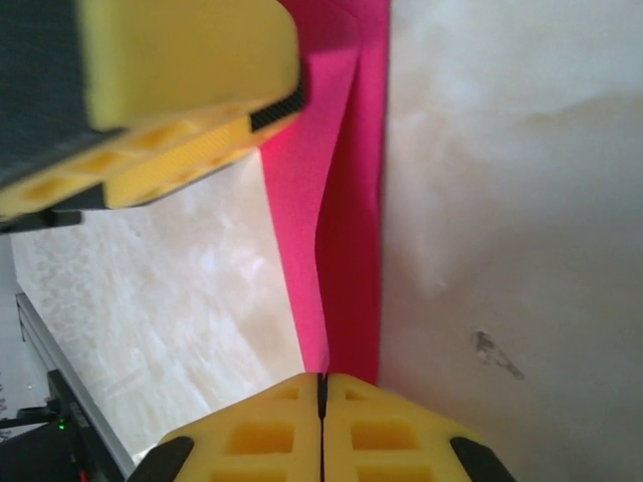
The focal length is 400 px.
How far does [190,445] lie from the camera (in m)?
0.06

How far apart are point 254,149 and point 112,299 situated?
7.29 inches

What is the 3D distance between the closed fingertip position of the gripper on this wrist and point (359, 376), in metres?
0.01

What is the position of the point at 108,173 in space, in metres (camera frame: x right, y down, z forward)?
(-0.042, -0.014, 0.077)

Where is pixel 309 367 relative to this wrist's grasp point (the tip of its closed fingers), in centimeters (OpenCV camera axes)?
(-0.4, 0.1, 2.5)

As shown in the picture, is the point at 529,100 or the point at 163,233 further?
the point at 163,233

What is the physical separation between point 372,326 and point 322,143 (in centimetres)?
4.8

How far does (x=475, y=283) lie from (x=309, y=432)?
0.141 feet

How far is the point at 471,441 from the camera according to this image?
62mm

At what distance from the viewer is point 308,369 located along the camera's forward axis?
11.9 centimetres

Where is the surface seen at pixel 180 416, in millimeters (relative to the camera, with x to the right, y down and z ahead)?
(-73, 88, 202)

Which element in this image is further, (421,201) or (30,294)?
(30,294)

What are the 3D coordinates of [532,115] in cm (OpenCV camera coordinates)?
(3.7, -2.2, 6.8)

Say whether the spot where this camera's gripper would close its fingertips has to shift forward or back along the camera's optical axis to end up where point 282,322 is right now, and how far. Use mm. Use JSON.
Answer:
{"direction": "forward", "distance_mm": 35}

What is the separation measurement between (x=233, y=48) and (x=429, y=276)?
5.9 centimetres

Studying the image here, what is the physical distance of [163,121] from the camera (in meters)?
0.06

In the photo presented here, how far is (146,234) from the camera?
195mm

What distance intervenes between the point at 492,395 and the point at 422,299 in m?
0.02

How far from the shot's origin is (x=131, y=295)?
0.23 meters

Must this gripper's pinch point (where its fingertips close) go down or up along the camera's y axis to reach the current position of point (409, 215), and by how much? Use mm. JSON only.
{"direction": "up", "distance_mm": 42}

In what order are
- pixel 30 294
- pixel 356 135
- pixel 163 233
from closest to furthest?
pixel 356 135 < pixel 163 233 < pixel 30 294

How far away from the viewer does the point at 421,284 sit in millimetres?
89

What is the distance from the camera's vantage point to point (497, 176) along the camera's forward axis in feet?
0.24

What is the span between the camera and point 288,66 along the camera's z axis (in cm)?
7.5

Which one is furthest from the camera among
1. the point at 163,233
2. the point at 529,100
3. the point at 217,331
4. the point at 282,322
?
the point at 163,233

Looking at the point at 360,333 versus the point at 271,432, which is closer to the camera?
the point at 271,432

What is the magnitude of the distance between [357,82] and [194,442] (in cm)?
7.9
